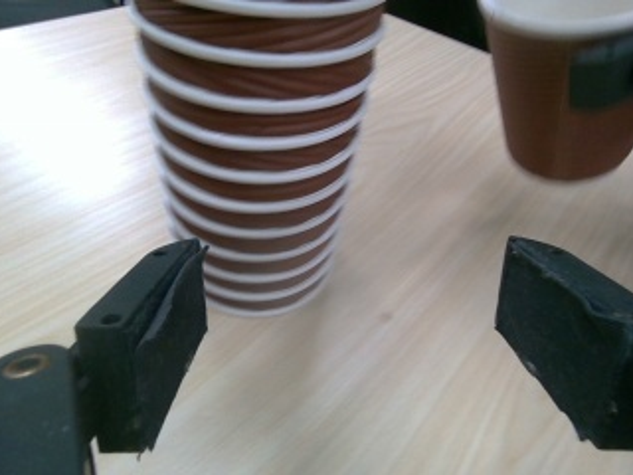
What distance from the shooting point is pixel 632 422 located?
6.9 cm

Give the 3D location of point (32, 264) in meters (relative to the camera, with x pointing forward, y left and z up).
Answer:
(0.225, 0.151, -0.014)

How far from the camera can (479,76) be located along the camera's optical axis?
17.92 inches

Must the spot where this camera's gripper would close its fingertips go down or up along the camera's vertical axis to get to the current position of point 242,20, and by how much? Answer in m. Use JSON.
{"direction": "up", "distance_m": 0.066}

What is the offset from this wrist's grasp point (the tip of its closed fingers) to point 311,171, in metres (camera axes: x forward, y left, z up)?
(0.046, 0.010, 0.032)

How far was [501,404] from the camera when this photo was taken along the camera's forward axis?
20.3 cm

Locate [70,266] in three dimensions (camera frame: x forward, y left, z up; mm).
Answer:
(227, 132, -15)

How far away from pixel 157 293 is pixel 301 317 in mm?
151

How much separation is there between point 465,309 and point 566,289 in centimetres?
17.0

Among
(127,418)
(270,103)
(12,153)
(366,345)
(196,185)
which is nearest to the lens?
(127,418)

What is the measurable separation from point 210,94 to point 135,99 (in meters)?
0.25

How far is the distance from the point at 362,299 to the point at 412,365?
0.04 meters

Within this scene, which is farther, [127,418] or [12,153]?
[12,153]

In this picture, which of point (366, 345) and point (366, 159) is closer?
point (366, 345)

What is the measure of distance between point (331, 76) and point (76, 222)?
0.618 feet

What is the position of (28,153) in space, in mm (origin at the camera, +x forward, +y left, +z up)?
(285, 194, 57)

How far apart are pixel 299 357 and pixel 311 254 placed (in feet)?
0.17

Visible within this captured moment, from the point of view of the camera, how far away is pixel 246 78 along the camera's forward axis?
12.7cm

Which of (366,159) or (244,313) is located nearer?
(244,313)

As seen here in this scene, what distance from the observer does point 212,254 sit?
187 mm

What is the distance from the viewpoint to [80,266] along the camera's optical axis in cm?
22.8

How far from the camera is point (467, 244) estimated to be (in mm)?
275

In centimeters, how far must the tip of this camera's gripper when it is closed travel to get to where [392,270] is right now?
14.4

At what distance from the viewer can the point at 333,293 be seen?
23.5cm

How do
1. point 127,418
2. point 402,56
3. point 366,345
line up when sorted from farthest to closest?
point 402,56 > point 366,345 > point 127,418

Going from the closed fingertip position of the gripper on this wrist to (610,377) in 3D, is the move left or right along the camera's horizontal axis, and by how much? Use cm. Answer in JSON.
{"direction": "right", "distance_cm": 3.9}

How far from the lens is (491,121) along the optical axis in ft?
1.28
